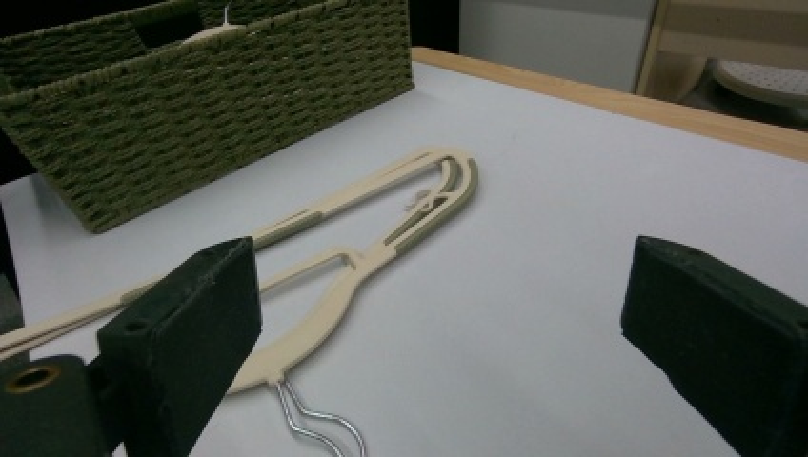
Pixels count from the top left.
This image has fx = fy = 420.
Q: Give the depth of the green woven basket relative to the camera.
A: 327 mm
